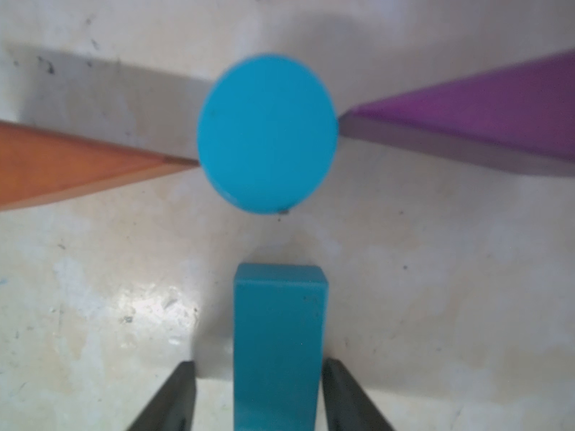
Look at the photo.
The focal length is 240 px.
how far do my fingers have to go to hit the blue bar at (279,336), each way
(Unit: millimetres) No need to be exact. Write numbers in words.
five millimetres to the right, then twenty-five millimetres up, then eight millimetres back

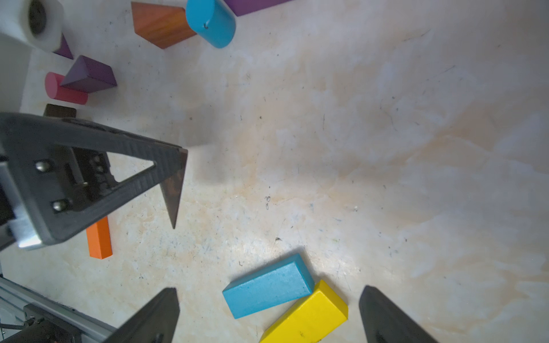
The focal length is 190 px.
how far do my fingers have to go to hit the pink cylinder at (61,88), each way
(Unit: millimetres) No need to be exact. Write numbers in words.
two hundred sixty millimetres to the left, then seventy-nine millimetres up, then one hundred ninety-five millimetres forward

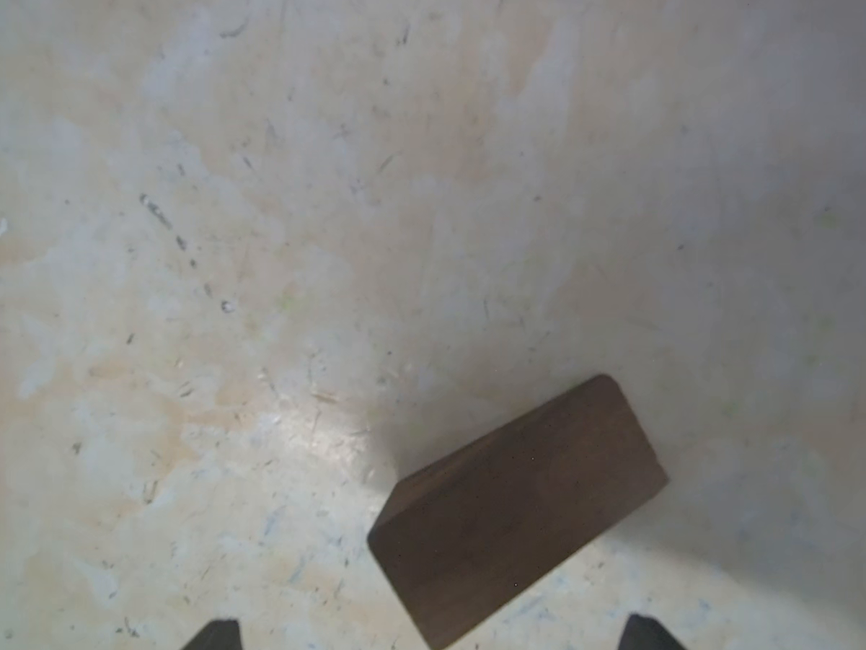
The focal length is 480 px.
how far do my fingers have to go to hit the loose brown wedge at (517,508), each way
(Unit: millimetres) No need to be exact. Write numbers in words.
sixteen millimetres to the right, then eighteen millimetres up, then twelve millimetres forward

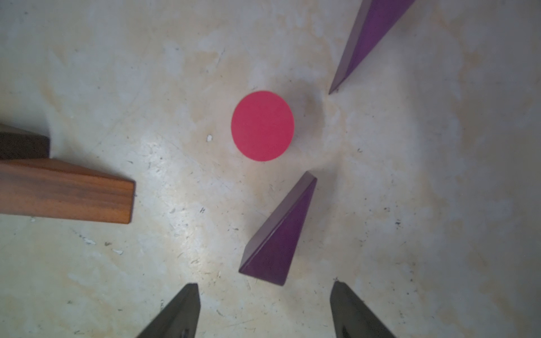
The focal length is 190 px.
how far do my fingers have to go to hit the purple wedge at (279,231), each way
(Unit: millimetres) No need to be exact. Write numbers in words.
six millimetres to the right, then seventeen millimetres up, then twenty millimetres forward

